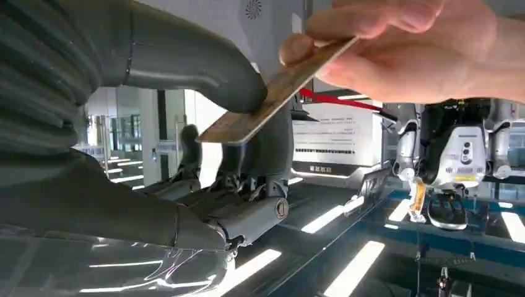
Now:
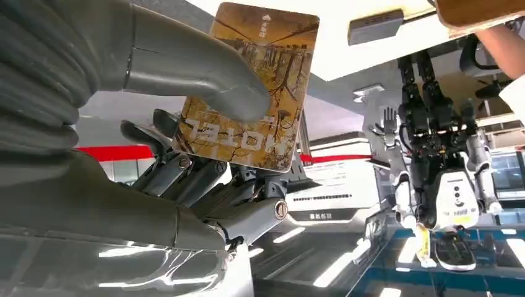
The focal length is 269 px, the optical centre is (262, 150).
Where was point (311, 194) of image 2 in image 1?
[314, 146]
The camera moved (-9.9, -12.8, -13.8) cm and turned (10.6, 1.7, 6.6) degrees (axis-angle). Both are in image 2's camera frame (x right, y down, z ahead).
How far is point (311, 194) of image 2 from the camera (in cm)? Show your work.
In image 1: (314, 146)
Lens distortion: small
Corrected for the turn = (314, 146) rotated by (-10.6, -1.7, -6.6) degrees = (308, 190)
Shift in y = 190 - 194 = -4 px, too small to triangulate
Estimated depth: about 820.4 cm
